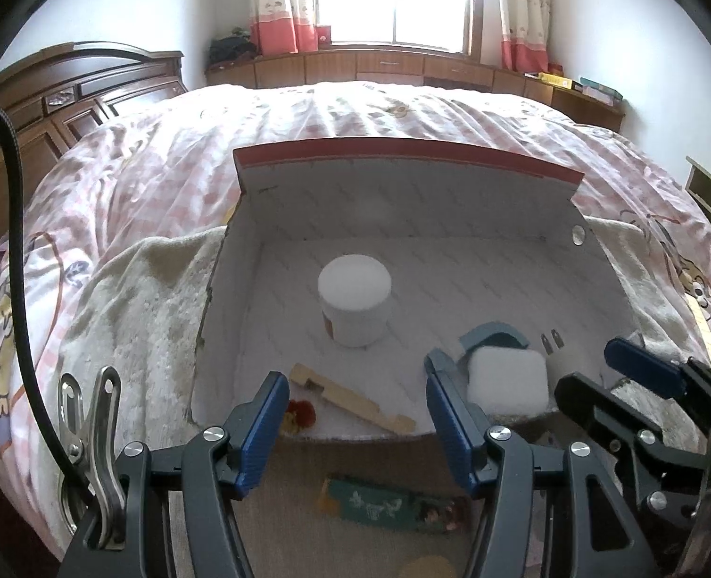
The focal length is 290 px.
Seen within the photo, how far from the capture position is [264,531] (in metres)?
0.113

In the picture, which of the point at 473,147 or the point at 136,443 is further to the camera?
the point at 473,147

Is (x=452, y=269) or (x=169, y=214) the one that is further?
(x=169, y=214)

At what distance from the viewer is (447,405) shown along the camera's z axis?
0.091m

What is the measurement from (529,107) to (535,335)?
4.195 feet

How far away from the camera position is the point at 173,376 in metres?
0.166

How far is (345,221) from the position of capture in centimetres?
22.8

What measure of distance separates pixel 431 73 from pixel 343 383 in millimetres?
2440

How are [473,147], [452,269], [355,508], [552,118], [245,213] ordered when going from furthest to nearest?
1. [552,118]
2. [452,269]
3. [245,213]
4. [473,147]
5. [355,508]

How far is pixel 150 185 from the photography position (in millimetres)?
362

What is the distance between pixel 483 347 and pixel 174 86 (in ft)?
6.248

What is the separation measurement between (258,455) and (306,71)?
2.384m

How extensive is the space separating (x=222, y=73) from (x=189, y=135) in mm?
1905

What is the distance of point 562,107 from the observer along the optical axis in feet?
5.006

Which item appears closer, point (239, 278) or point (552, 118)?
point (239, 278)

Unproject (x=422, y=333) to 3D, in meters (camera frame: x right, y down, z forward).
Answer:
(0.044, 0.029, 0.187)

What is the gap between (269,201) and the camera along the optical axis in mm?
205

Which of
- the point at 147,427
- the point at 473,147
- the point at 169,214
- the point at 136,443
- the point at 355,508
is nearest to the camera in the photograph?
the point at 136,443

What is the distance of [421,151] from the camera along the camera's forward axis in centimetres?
17.8

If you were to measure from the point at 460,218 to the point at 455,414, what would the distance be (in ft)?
0.602

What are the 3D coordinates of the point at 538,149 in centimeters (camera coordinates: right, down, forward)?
(30.0, -23.5, 37.2)

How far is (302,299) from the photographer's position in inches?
8.00

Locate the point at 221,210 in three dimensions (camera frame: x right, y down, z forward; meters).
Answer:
(-0.153, -0.092, 0.301)
